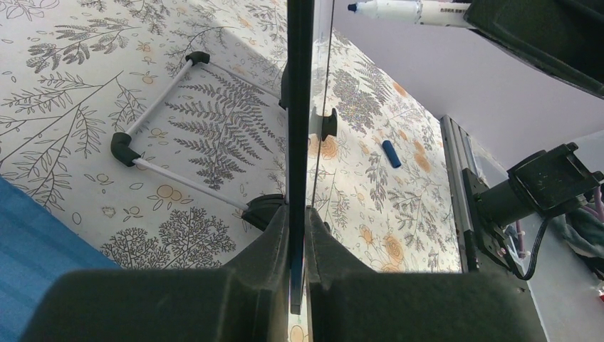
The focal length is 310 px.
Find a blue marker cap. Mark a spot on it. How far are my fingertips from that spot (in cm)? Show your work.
Where the fingertips would meet: pixel (299, 212), depth ≈ 14.9 cm
Blue marker cap: pixel (387, 145), depth ≈ 45.1 cm
Forward = object depth - fingertip depth = 45.1 - 14.9 = 30.2 cm
Right of the fingertips ≈ 12.5 cm
Down from the fingertips ≈ -6.1 cm
Distance = √(forward² + right² + down²) = √(30.2² + 12.5² + (-6.1)²) = 33.2 cm
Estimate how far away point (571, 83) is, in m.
0.151
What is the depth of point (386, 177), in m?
0.408
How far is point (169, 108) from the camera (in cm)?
25.7
